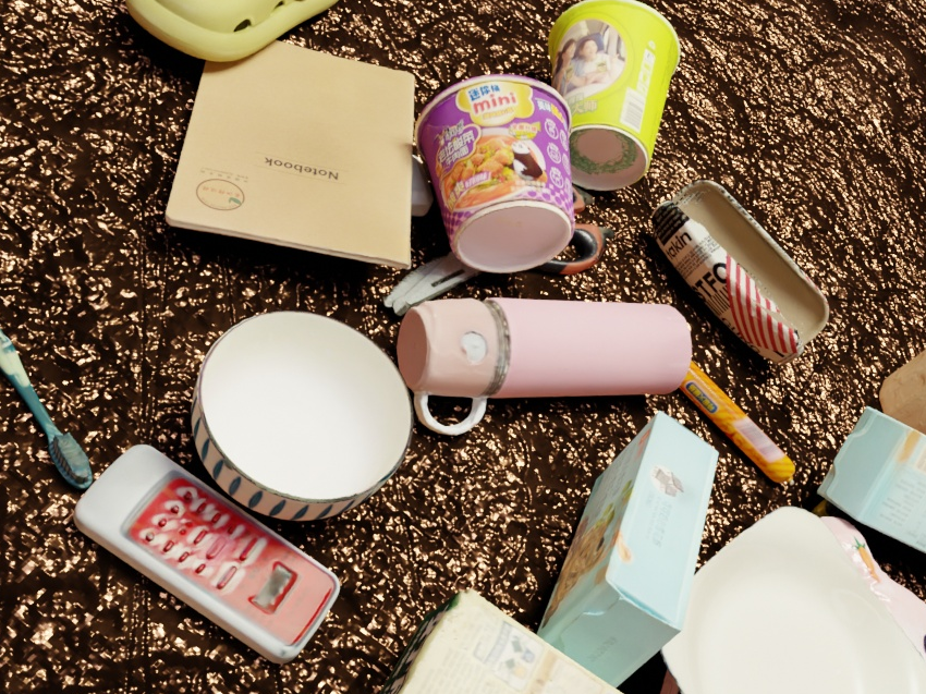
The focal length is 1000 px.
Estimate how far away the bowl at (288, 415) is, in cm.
55.1
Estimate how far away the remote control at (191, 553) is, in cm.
51.9
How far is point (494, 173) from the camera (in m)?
0.63
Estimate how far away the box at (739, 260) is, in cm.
80.7
